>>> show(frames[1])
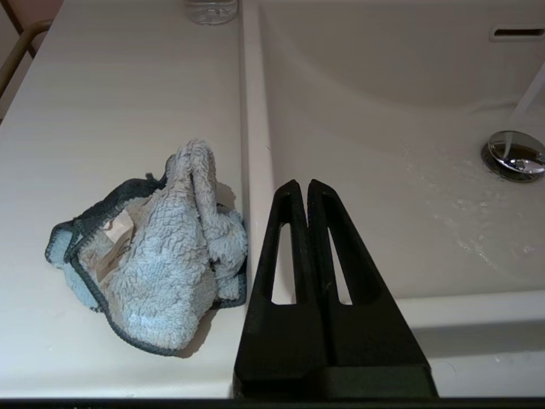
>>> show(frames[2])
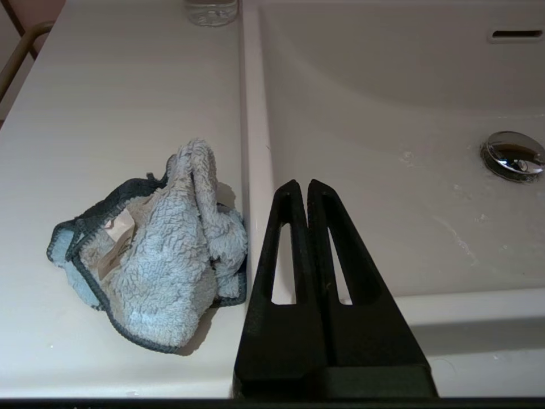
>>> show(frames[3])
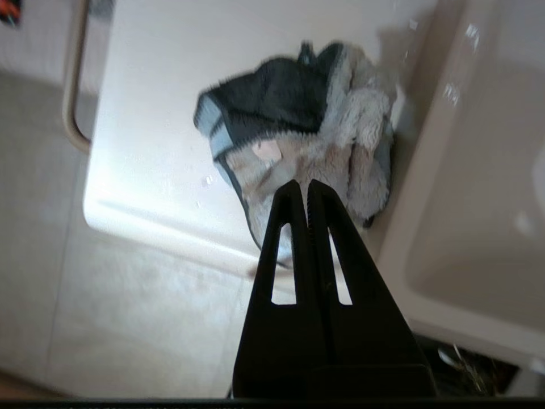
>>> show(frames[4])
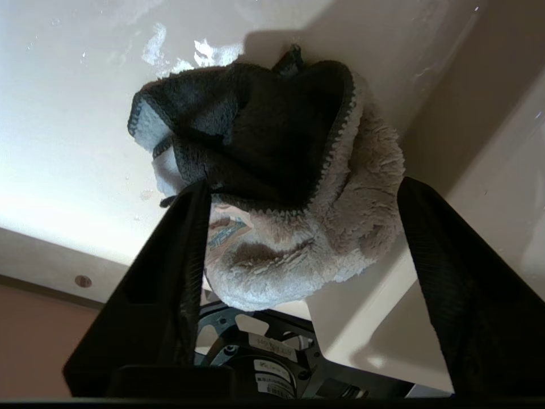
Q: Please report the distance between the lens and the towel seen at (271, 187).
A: 164 mm.
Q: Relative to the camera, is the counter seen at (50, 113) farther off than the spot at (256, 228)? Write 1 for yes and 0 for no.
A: 1
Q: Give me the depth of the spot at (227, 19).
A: 185 mm.
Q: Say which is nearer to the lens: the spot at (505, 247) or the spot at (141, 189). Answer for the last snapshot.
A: The spot at (141, 189).
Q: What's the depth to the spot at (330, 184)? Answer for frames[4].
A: 149 mm.
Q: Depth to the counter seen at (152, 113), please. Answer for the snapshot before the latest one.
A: 283 mm.
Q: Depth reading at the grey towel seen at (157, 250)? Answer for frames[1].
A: 190 mm.
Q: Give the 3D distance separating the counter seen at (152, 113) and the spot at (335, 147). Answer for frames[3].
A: 162 mm.
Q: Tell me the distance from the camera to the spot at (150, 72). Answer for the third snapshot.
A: 279 mm.
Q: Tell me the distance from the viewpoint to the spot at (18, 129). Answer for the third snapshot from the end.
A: 352 mm.
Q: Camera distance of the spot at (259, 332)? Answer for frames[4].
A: 330 mm.
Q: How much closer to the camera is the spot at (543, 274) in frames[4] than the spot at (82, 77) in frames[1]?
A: 93 mm.
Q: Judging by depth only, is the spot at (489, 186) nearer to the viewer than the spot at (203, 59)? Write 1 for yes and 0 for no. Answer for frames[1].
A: 1
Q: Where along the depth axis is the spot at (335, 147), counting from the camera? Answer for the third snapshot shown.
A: 186 mm.
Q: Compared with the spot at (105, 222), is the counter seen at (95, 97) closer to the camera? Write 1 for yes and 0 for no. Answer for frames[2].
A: 0
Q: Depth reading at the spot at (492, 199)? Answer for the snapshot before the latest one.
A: 280 mm.
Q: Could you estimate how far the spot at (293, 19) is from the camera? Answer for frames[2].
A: 390 mm.
